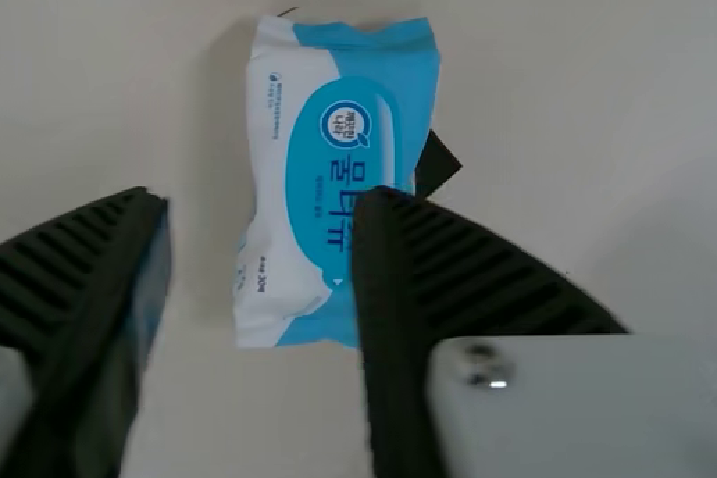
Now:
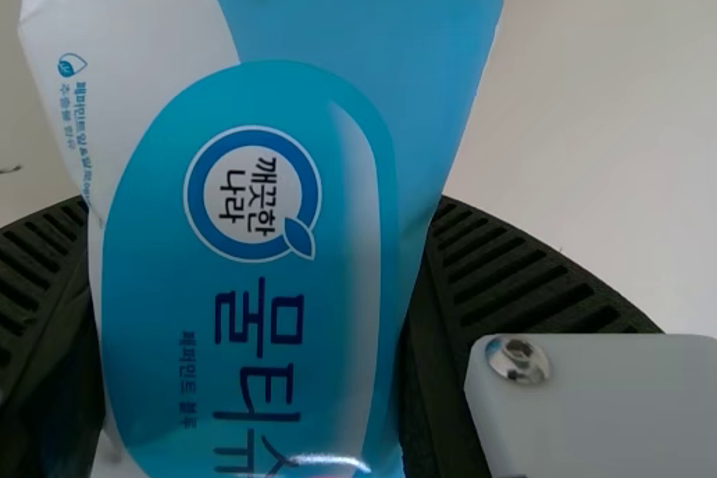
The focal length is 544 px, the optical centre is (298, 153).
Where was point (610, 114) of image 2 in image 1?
out of view
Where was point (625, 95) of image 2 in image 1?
out of view
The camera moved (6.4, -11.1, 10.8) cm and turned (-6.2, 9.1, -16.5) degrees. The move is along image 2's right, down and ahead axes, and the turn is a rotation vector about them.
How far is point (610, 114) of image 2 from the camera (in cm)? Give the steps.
In image 1: out of view, so can't triangulate
Depth: about 17.5 cm
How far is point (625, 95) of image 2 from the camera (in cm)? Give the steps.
In image 1: out of view, so can't triangulate
Depth: about 17.5 cm
